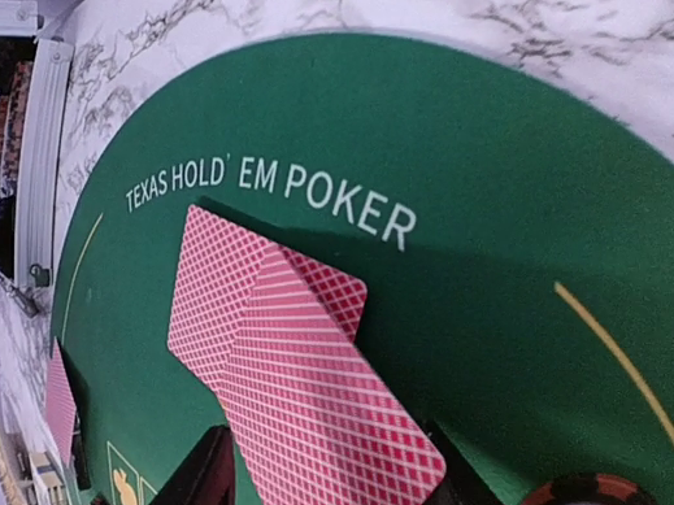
depth of the red-backed card @ (x=342, y=462) (inches):
3.5
